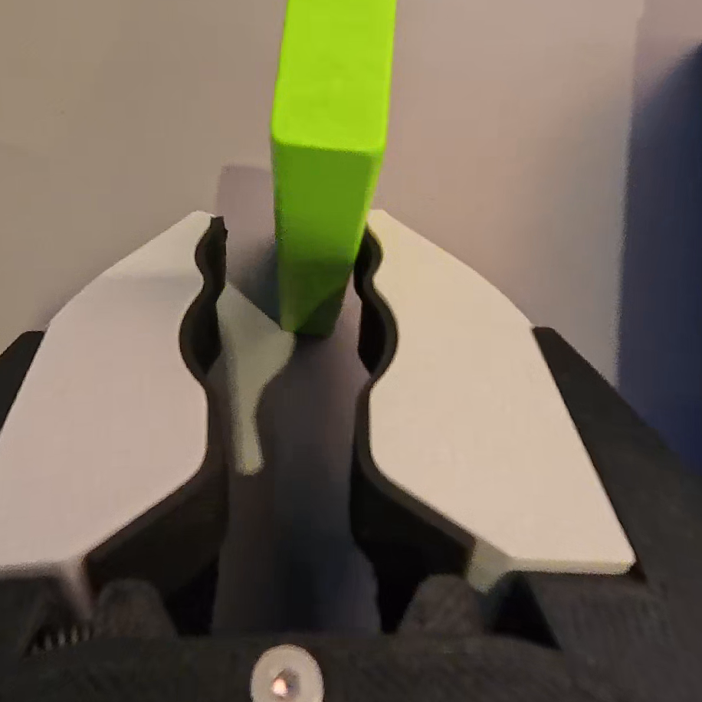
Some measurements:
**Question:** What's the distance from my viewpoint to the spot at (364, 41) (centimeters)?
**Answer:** About 7.3 centimeters.

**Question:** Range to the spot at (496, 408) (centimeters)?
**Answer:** Estimated at 8.5 centimeters.

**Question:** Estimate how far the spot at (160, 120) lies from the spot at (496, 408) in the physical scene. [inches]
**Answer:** That's roughly 5.1 inches.

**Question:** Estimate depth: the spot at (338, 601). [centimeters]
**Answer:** 14.8 centimeters or so.

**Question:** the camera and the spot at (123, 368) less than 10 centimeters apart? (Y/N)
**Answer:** Y

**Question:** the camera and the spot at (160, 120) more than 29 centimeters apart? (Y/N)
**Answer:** N

